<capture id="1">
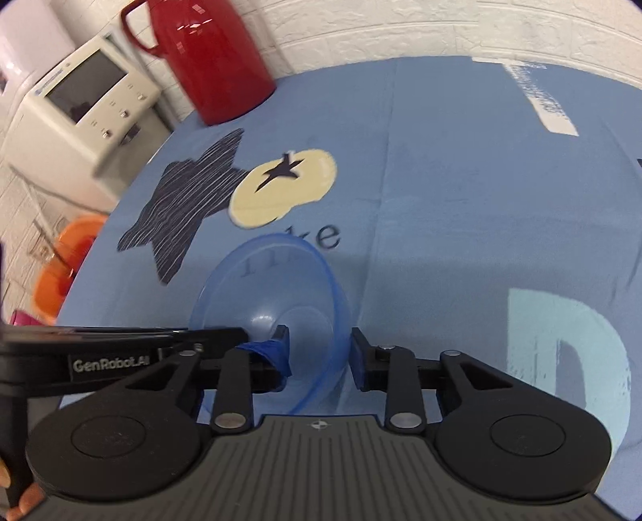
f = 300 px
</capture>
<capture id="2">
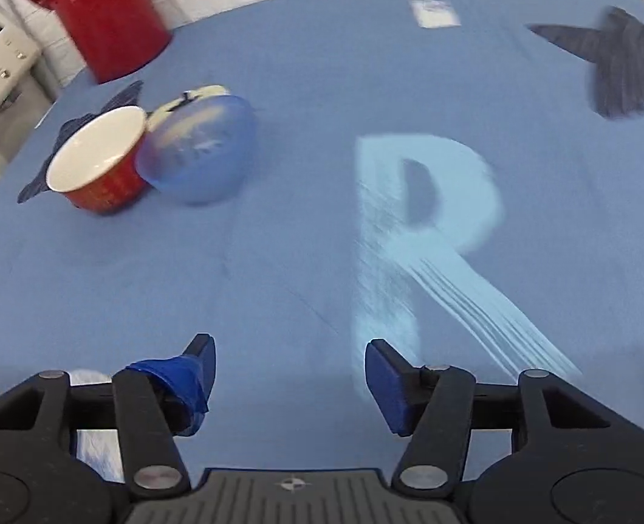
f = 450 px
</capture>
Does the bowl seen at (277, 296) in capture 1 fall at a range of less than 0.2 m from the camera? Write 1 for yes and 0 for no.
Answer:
1
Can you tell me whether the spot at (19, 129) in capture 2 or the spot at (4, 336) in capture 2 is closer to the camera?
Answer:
the spot at (4, 336) in capture 2
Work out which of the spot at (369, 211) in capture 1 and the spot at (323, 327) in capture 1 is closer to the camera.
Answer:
the spot at (323, 327) in capture 1
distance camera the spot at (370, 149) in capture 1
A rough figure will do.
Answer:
about 0.26 m
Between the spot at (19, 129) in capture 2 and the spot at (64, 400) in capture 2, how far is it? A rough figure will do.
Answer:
about 0.82 m
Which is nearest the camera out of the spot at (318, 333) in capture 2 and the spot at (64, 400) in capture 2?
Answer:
the spot at (64, 400) in capture 2
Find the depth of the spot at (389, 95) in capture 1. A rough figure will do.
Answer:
about 0.31 m
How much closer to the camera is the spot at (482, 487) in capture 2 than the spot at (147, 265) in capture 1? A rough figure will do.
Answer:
0.22 m
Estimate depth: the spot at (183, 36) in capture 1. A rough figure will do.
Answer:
about 0.30 m
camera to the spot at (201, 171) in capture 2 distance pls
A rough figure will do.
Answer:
about 0.33 m
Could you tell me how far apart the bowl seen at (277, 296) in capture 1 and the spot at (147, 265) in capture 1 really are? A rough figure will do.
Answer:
about 0.19 m
